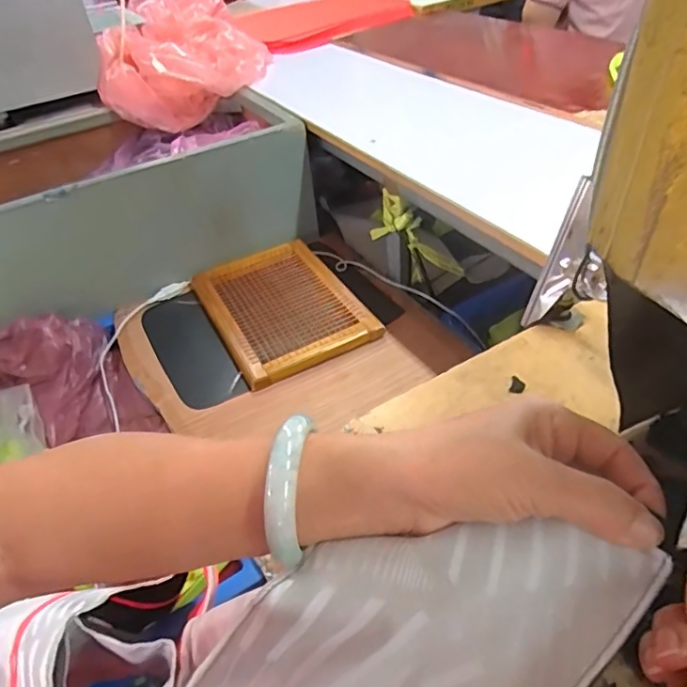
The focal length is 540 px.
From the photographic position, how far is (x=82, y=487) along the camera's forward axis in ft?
0.85

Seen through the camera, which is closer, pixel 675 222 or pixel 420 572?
pixel 675 222

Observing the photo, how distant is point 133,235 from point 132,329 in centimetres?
16.3

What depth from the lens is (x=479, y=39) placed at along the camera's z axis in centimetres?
165.1

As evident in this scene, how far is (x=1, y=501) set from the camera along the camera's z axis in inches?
10.15

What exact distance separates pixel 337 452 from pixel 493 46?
1784 millimetres

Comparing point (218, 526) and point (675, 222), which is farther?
point (218, 526)

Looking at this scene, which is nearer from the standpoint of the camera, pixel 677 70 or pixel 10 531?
pixel 677 70

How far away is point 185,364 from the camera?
1.00 meters

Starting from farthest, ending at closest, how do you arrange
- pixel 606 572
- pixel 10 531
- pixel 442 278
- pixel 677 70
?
pixel 442 278 > pixel 10 531 > pixel 606 572 > pixel 677 70

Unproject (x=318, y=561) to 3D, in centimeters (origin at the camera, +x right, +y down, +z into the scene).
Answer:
(-1.2, 10.5, 25.7)

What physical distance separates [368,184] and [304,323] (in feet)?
2.32

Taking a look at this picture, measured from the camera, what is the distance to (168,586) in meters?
0.49

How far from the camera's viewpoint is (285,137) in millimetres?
963

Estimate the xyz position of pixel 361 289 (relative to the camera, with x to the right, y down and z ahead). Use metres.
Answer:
(0.033, -0.098, 0.990)

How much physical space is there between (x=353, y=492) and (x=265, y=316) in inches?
27.85

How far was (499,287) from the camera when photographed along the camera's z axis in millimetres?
1005

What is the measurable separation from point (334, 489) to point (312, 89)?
4.022 feet

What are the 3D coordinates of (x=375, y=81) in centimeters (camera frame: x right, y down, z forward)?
(7.8, -63.8, 132.0)

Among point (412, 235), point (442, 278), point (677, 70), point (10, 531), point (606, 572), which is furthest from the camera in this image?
point (442, 278)

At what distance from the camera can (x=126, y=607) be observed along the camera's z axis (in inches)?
19.64

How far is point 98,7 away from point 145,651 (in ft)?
5.90

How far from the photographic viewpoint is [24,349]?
0.87 m
